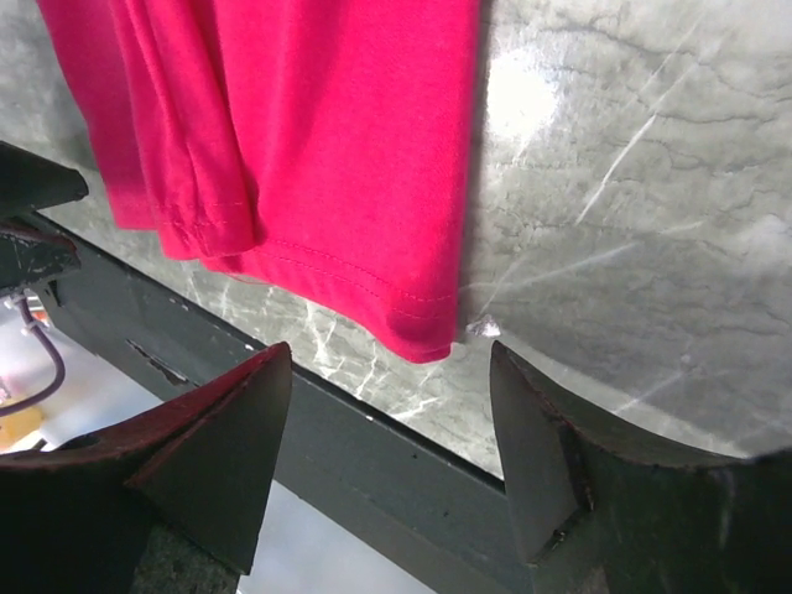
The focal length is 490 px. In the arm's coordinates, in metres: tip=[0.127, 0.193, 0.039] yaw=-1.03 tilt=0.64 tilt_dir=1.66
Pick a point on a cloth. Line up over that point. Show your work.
Cloth: at (287, 139)
Spot straight below the gripper: (413, 330)
Gap right in the picture ≈ -0.053 m
Gap up in the picture ≈ 0.051 m
Picture right, in the arm's axes = (cos(yaw), sin(yaw)) = (cos(-1.03), sin(-1.03)) = (0.515, -0.857)
Picture up, in the arm's axes = (-sin(yaw), cos(yaw)) = (0.857, 0.515)
Move = gap right × picture right + gap up × picture up = -0.053 × (0.515, -0.857) + 0.051 × (0.857, 0.515) = (0.016, 0.072) m
Goal = tip + move = (0.127, 0.193) + (0.016, 0.072) = (0.143, 0.265) m
Distance to move = √(0.016² + 0.072²) = 0.074 m
Lined up before the move (within 0.02 m)? 0.074 ≥ 0.02, so no
